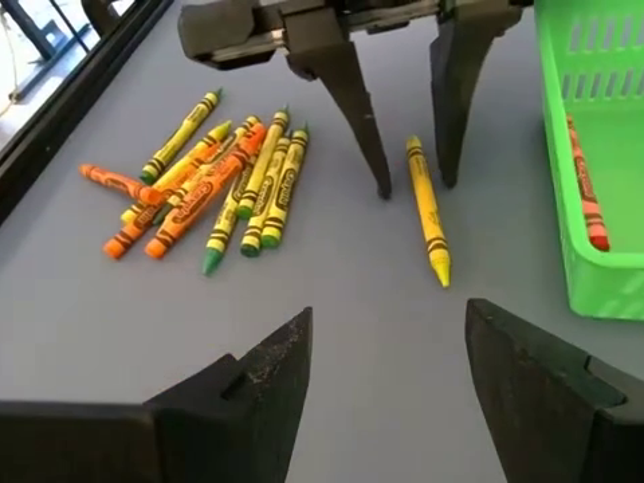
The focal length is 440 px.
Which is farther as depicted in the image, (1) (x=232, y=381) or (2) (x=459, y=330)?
(2) (x=459, y=330)

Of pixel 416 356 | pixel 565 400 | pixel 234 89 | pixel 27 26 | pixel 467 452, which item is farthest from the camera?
pixel 27 26

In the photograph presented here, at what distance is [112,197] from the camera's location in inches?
10.45

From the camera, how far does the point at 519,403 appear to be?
75mm

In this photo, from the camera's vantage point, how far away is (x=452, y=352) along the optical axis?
0.536ft

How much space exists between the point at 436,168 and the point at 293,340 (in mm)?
167

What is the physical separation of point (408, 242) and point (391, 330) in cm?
4.5

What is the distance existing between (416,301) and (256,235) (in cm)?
8.3

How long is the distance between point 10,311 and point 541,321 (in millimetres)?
252

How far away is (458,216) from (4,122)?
262.8cm

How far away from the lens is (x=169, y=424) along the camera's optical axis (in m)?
0.040

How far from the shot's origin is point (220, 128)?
27.3cm

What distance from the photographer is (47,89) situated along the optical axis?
7.527 ft

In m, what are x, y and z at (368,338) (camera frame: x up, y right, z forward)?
(-0.039, 0.019, 0.175)

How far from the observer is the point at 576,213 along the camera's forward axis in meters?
0.129

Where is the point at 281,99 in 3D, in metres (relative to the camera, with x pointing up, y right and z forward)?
(0.094, -0.027, 0.290)

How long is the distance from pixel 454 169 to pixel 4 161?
0.283 meters

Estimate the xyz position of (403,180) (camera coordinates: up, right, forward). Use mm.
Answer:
(32, 42, 223)

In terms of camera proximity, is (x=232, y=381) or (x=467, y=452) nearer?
(x=232, y=381)

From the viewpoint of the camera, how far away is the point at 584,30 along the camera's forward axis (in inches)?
7.92

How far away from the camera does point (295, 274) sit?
0.662 ft

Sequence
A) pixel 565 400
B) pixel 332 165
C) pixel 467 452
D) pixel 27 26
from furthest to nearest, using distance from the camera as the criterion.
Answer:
pixel 27 26 → pixel 332 165 → pixel 467 452 → pixel 565 400

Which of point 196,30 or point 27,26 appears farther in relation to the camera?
point 27,26
